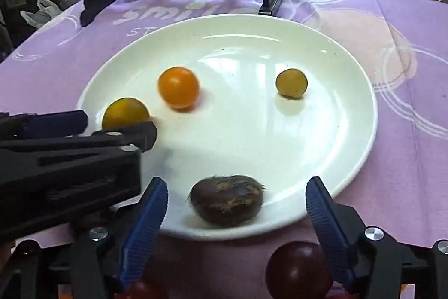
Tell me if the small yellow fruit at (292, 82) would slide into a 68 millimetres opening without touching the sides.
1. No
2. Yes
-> 2. Yes
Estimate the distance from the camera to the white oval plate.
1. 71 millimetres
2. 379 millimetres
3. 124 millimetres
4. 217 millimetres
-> 4. 217 millimetres
